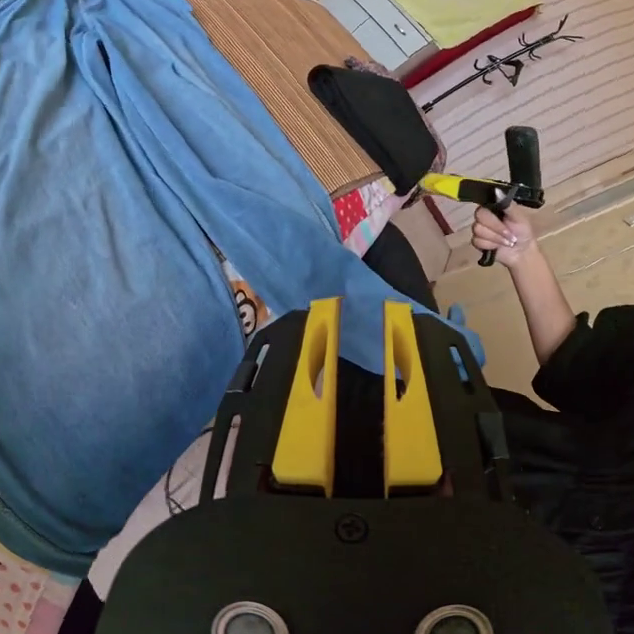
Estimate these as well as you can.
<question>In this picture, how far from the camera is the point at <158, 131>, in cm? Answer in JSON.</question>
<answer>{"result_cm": 21}</answer>
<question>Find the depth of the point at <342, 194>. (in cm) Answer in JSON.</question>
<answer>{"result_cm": 43}</answer>
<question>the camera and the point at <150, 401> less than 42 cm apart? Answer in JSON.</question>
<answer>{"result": true}</answer>
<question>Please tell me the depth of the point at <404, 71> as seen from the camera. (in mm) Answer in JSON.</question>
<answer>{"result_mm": 1552}</answer>
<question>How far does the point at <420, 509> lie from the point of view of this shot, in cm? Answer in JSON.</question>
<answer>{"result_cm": 5}</answer>
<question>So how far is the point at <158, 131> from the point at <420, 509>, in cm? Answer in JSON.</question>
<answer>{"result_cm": 32}</answer>
